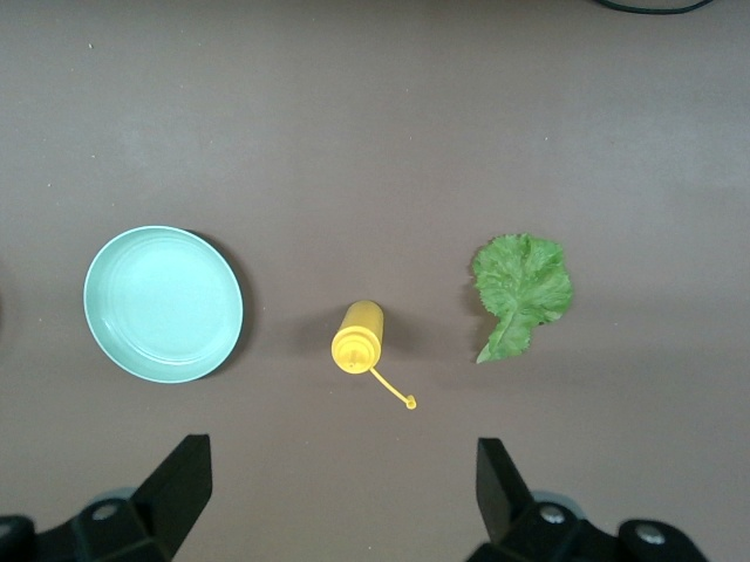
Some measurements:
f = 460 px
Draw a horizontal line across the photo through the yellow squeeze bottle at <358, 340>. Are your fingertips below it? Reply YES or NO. YES
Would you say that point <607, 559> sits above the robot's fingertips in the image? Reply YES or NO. NO
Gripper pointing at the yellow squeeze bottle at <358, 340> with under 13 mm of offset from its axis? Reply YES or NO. NO
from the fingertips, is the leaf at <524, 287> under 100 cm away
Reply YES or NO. YES
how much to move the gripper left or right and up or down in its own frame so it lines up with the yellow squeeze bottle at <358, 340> left by 0.5 cm / down by 2.4 cm
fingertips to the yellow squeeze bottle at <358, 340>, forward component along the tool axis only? 26.2 cm
